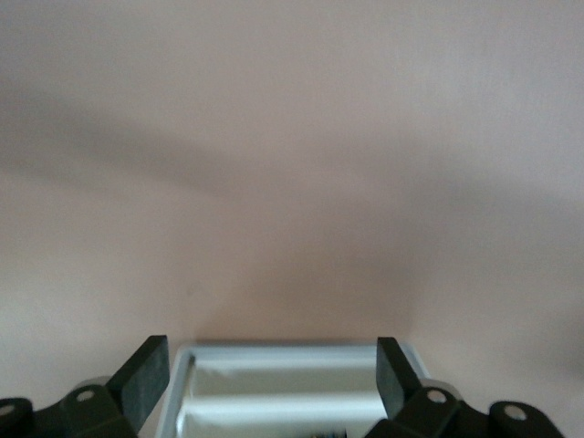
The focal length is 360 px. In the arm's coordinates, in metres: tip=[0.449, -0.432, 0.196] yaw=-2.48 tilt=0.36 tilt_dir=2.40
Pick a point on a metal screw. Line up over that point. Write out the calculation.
Metal screw: at (514, 411)
Where the gripper would land: (269, 198)
Gap right in the picture ≈ 0.067 m
Gap up in the picture ≈ 0.037 m, ignoring height (the point only appears below the landing spot because of the viewpoint)
Picture right, in the arm's axes = (cos(yaw), sin(yaw)) = (cos(-2.48), sin(-2.48)) = (-0.789, -0.614)
Picture up, in the arm's axes = (-sin(yaw), cos(yaw)) = (0.614, -0.789)
Move = gap right × picture right + gap up × picture up = 0.067 × (-0.789, -0.614) + 0.037 × (0.614, -0.789) = (-0.030, -0.070) m
Goal = tip + move = (0.449, -0.432) + (-0.030, -0.070) = (0.419, -0.502) m
Length of the move = √((-0.030)² + (-0.070)²) = 0.076 m
Lined up already (within 0.02 m)? 0.076 ≥ 0.02, so no
